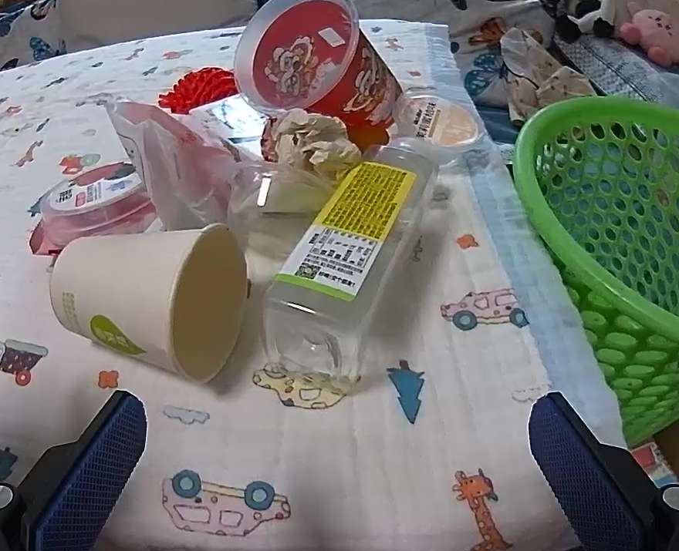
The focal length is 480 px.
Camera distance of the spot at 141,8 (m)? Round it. 1.10 m
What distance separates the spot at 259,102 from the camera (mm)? 290 mm
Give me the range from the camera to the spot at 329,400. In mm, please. 213 mm
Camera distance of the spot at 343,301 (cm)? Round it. 19 cm
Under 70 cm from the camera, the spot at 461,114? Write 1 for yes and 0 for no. 1
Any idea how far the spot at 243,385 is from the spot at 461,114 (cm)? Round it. 25 cm
